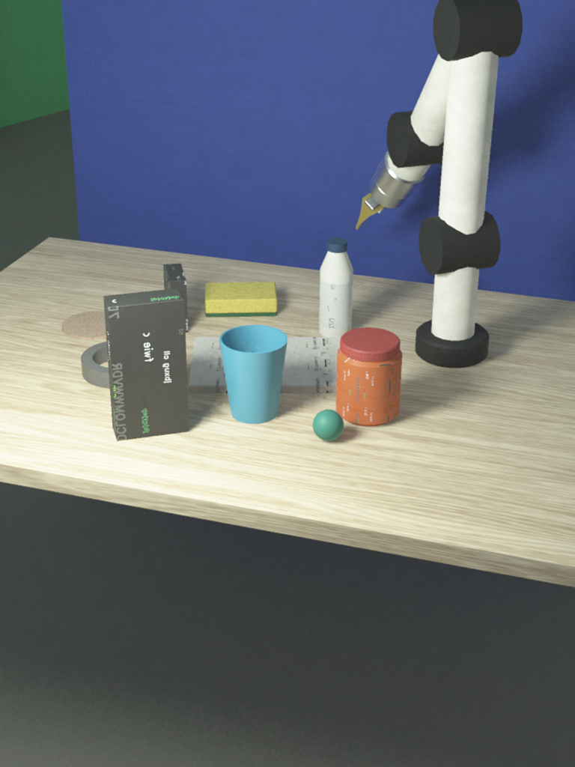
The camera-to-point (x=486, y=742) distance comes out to 195 centimetres.
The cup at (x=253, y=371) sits 157 centimetres from the camera.
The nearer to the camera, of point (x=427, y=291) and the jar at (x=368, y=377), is the jar at (x=368, y=377).
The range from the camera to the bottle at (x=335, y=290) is 181 centimetres.
